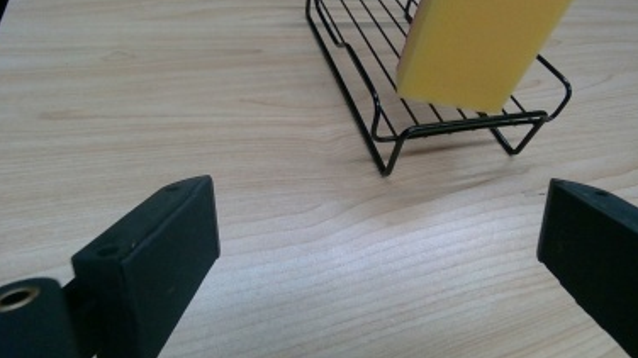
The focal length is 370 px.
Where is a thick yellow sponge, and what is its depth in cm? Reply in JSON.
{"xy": [492, 9], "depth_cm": 18.7}
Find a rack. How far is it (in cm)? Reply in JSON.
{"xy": [360, 9], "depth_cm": 36.8}
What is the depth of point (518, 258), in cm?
21.6
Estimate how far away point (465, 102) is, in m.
0.232
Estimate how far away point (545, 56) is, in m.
0.374
